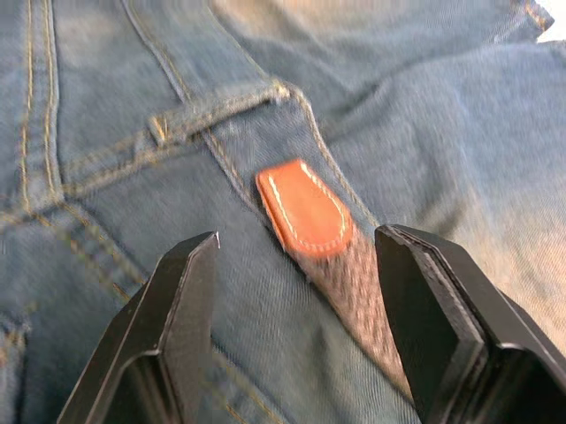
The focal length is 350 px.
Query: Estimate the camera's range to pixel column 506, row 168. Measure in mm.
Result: The depth is 147 millimetres.
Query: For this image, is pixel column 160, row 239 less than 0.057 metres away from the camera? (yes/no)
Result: no
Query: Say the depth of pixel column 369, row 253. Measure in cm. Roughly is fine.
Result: The depth is 12 centimetres.
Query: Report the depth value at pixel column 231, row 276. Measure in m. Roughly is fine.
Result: Approximately 0.12 metres.
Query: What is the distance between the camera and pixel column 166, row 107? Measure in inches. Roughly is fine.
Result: Looks like 6 inches.
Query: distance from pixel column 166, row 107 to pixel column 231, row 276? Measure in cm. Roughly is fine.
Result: My estimate is 8 centimetres.
